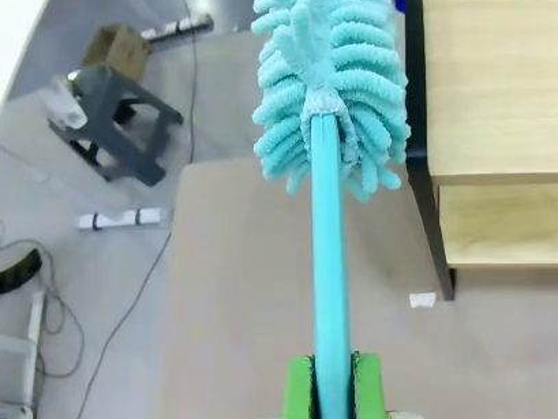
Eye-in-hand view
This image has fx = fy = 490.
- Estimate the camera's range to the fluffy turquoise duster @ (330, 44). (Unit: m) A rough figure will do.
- The camera is 0.18 meters from the fluffy turquoise duster @ (330, 44).
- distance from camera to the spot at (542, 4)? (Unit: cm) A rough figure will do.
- That's 25 centimeters.
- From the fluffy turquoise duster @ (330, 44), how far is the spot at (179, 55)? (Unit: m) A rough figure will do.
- Estimated: 2.22 meters.
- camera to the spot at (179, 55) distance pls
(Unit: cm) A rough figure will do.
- Depth: 225 centimeters.
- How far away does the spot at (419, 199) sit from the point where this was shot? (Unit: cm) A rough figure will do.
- Approximately 28 centimeters.
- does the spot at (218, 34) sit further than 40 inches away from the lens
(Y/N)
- Y
